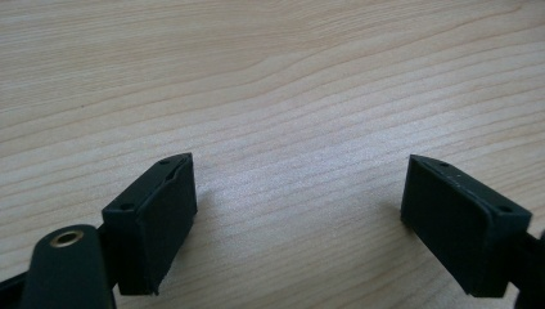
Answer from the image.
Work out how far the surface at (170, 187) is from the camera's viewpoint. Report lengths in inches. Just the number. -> 2.9
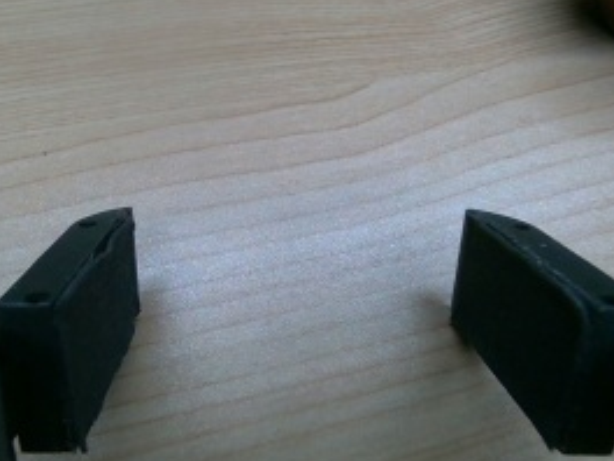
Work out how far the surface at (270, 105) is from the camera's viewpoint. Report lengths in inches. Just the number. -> 5.3
